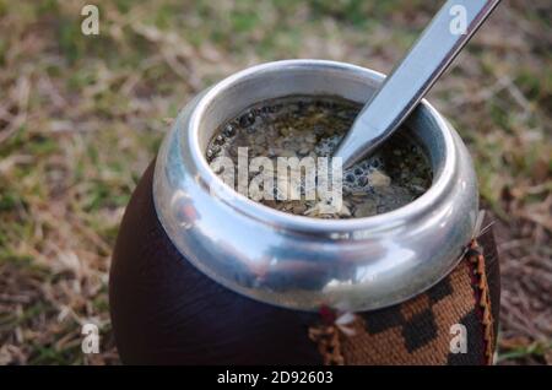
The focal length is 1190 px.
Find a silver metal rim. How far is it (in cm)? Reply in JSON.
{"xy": [313, 242], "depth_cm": 27.1}
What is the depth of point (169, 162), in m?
0.295
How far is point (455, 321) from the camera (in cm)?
29.3
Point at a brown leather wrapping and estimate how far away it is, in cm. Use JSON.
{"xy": [264, 330], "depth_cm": 27.8}
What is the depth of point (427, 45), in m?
0.306
